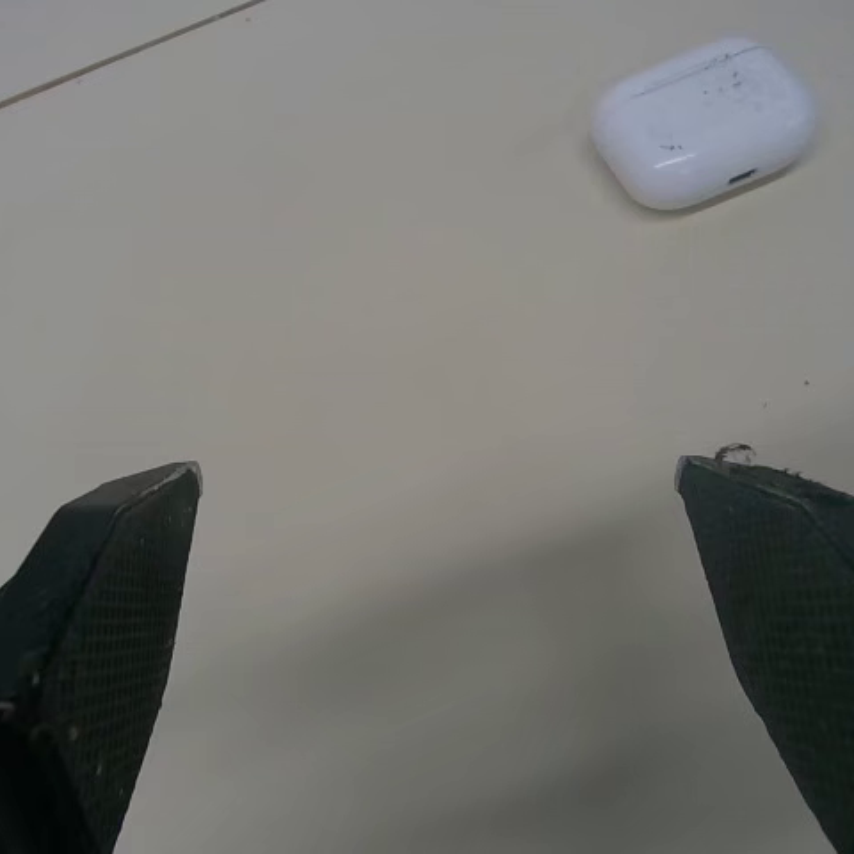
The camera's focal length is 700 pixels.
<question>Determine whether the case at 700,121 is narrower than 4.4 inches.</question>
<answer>yes</answer>
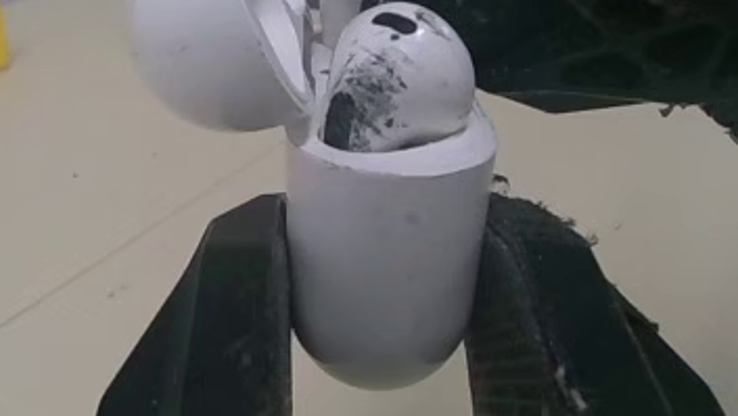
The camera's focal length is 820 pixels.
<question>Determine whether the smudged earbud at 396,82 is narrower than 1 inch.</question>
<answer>yes</answer>
